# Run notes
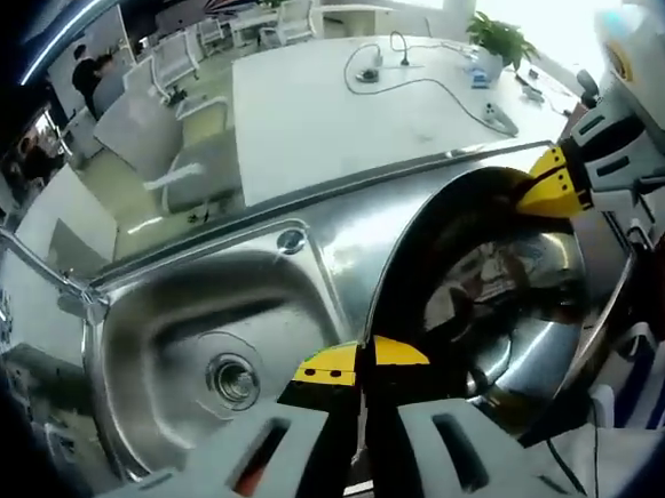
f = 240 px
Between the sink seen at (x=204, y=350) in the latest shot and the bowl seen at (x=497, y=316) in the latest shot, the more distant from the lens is the sink.
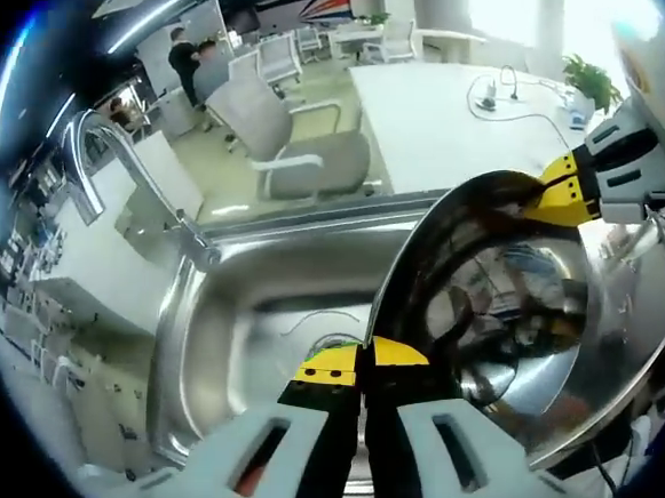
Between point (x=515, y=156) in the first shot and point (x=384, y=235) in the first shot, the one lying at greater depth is point (x=515, y=156) in the first shot.
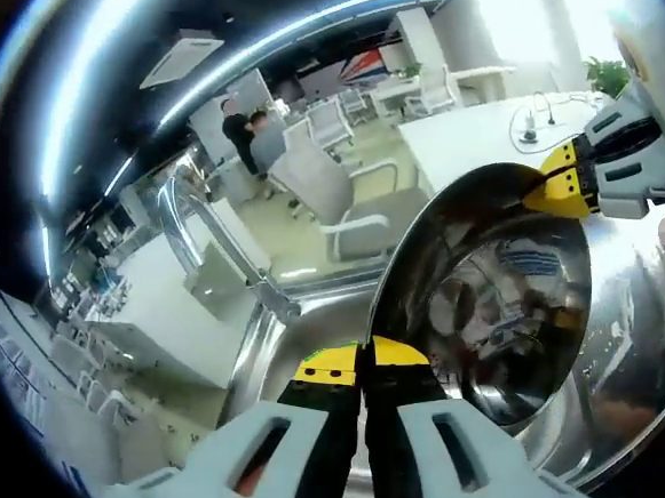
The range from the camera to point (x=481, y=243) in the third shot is 13.8 centimetres.
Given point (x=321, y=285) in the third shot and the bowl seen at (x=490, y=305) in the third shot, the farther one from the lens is point (x=321, y=285) in the third shot.
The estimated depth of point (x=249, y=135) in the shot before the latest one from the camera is 87.4 centimetres.
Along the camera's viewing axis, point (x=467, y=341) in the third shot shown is 14.1 centimetres out.
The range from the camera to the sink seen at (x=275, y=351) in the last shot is 39.1 centimetres.
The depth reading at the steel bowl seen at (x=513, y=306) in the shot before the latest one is 13.7 centimetres.
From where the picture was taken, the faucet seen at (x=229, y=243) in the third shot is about 33.7 centimetres away.
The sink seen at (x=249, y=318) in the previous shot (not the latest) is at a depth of 42.9 centimetres.
